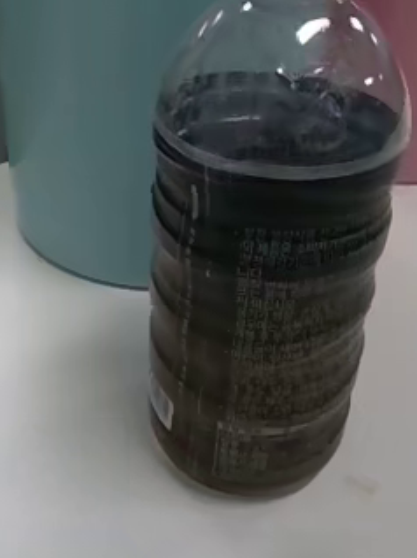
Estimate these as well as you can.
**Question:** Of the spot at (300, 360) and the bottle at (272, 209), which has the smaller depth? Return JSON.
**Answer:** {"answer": "bottle at (272, 209)"}

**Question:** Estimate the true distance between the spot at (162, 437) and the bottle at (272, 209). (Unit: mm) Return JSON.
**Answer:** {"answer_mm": 102}

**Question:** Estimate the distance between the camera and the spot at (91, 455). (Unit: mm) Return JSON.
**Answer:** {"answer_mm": 242}

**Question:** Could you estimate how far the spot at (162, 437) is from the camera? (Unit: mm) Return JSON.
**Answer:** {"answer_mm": 233}

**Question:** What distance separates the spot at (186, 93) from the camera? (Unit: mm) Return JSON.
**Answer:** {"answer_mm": 165}

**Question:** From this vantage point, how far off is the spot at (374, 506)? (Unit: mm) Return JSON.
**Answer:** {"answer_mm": 229}

